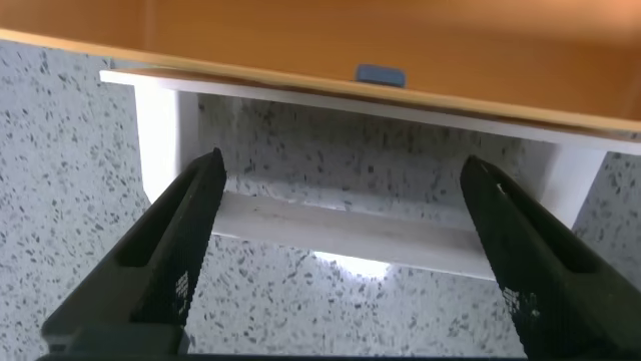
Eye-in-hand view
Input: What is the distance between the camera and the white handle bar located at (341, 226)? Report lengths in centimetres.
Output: About 11.9 cm.
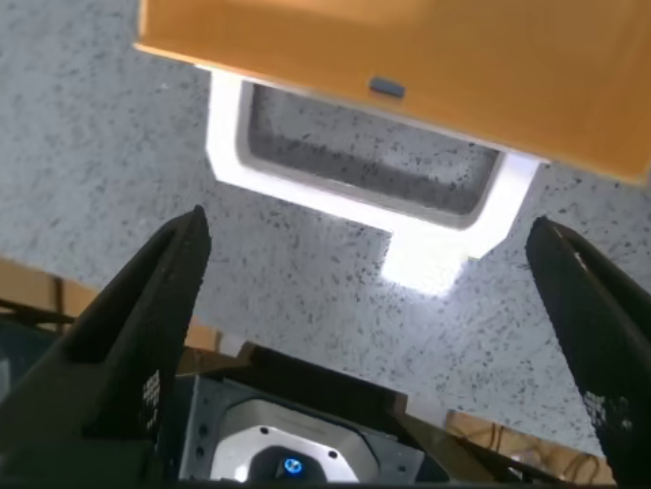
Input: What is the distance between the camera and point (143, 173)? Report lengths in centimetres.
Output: About 26.4 cm.
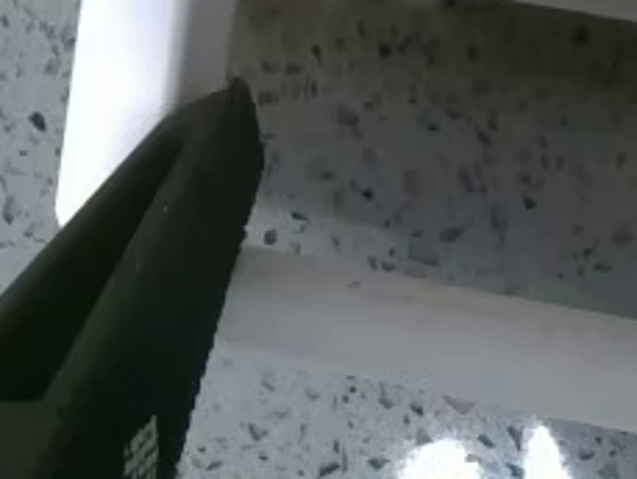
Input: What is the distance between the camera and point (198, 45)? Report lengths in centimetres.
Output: About 12.5 cm.
